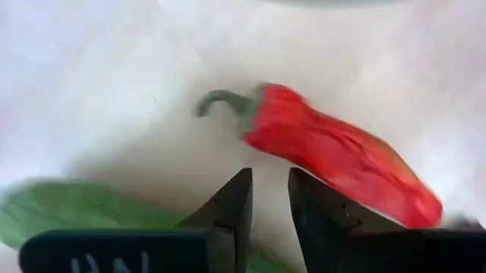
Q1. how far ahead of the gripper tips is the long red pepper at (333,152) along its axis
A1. Approximately 2.1 cm.

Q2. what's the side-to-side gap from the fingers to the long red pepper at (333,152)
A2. Looks like 3.6 cm to the right.

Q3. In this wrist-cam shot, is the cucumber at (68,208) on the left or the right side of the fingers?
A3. I'm going with left.

